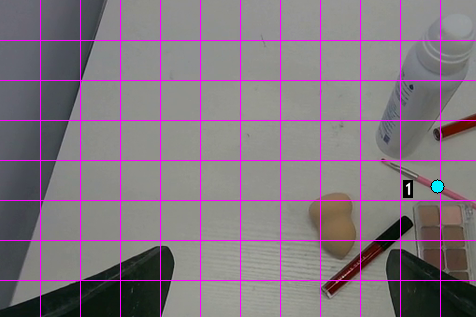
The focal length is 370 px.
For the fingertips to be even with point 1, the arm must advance 16.2 centimetres.
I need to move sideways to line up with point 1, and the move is 14.3 centimetres to the right.
